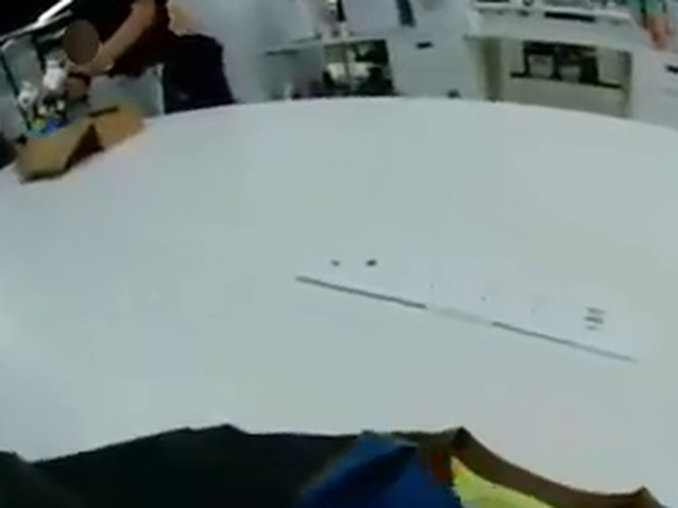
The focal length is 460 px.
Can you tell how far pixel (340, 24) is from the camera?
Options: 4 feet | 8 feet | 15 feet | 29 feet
8 feet
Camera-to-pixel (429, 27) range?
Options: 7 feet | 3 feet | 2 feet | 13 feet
7 feet
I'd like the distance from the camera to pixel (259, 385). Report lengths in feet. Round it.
1 foot
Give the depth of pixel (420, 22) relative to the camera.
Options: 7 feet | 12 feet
7 feet
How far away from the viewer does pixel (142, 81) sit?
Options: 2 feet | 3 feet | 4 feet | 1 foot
4 feet
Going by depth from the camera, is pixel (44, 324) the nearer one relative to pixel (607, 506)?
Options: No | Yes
No
